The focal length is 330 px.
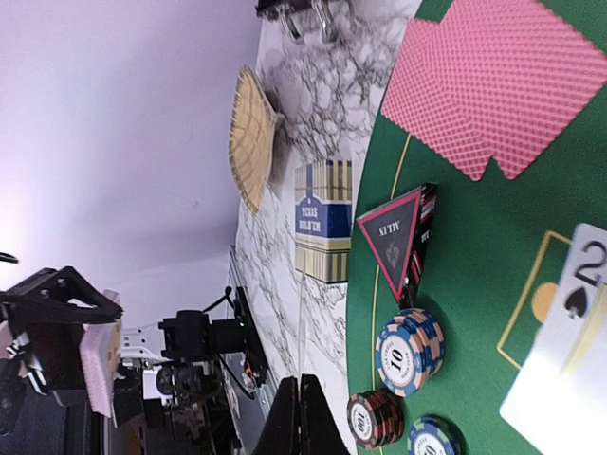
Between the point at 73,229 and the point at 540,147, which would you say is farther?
the point at 73,229

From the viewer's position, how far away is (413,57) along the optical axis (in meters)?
0.159

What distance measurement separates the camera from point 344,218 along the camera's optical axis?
0.234 meters

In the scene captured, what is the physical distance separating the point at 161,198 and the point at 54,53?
13.96 inches

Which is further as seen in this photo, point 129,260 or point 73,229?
point 129,260

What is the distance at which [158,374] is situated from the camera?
102.21 inches

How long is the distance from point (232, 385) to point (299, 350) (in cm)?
56.0

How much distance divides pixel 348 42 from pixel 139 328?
49.6cm

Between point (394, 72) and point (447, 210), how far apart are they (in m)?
0.092

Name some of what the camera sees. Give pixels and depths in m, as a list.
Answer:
- dark red-edged triangle (394, 242): 0.171 m

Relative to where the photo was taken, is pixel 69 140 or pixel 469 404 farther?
pixel 69 140

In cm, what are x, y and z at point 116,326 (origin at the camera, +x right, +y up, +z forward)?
(-13.8, -7.8, 21.7)

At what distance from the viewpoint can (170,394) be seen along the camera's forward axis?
259.3 centimetres

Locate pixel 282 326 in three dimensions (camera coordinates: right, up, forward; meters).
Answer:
(-0.017, -0.126, 0.392)

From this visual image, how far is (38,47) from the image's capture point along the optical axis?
38.2 cm

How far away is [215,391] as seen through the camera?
2.742 meters

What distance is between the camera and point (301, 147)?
1.070ft

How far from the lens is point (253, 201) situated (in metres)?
0.393
